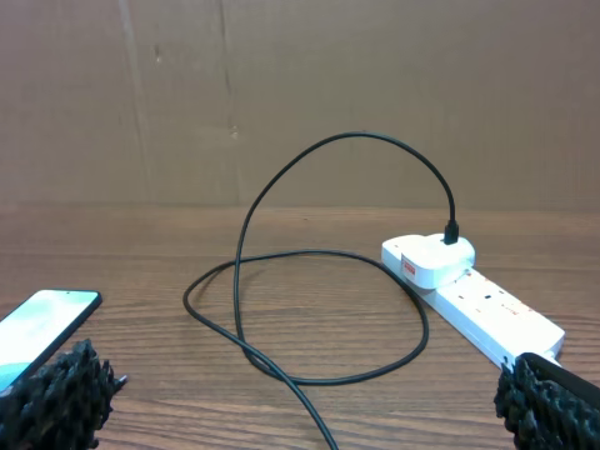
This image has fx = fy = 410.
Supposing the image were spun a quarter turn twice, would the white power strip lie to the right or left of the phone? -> Left
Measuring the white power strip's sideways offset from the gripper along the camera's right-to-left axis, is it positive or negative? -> Negative
